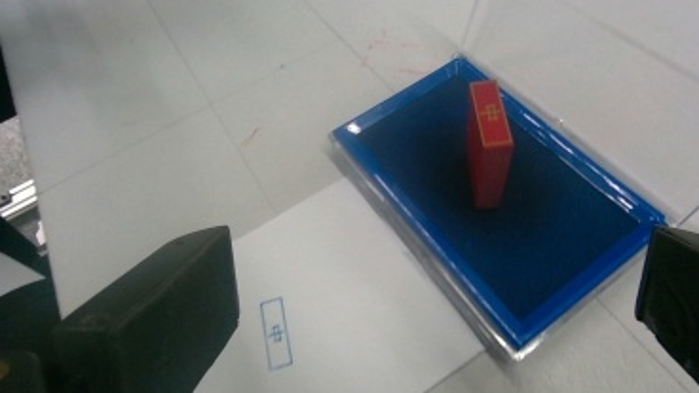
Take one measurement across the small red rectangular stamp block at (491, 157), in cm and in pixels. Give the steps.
True size ≈ 5.1 cm
Edge pixels: (491, 80), (491, 207)
Size in the image = 207 - 80 = 127 px
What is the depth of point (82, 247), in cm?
20.8
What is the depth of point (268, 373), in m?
0.167
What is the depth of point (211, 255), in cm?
8.1
